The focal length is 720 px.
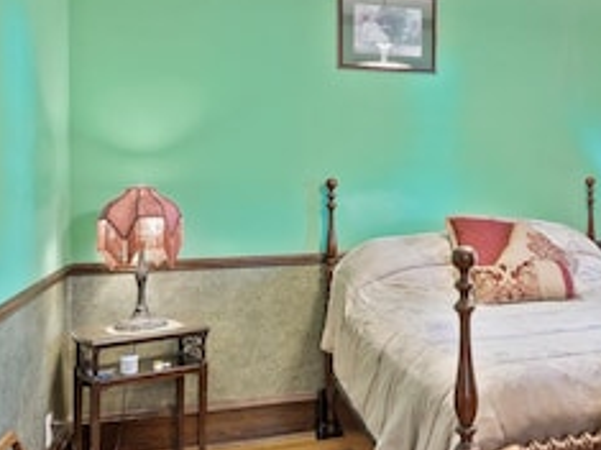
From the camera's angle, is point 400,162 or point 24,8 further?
point 400,162

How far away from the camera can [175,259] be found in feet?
11.8

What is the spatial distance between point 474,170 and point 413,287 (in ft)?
3.37

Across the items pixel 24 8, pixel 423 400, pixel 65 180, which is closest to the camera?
pixel 423 400

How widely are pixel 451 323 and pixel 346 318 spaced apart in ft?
2.58

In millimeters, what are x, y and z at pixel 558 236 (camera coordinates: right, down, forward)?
(1380, 67, 3691)

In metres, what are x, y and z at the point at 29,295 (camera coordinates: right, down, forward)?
(-0.95, 0.25, 3.06)

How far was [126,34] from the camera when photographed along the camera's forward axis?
151 inches

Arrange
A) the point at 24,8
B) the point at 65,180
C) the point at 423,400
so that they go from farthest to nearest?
the point at 65,180, the point at 24,8, the point at 423,400

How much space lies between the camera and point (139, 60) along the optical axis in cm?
386

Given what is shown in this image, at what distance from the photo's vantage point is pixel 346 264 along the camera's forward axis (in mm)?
3685

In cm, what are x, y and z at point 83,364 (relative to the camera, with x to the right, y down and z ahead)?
(-90, 60, 358)

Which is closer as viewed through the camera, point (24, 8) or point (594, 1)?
point (24, 8)

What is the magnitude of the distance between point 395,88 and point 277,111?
65 cm

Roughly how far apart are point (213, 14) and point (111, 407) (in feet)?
6.57

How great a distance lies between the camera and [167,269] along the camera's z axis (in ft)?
12.7

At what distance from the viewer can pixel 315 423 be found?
13.0ft

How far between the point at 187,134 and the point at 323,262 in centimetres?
95

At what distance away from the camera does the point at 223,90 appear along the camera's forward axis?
3917mm

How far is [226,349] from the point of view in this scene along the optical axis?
396cm

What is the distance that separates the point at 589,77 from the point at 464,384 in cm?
306

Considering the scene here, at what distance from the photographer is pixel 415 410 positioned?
7.01 feet
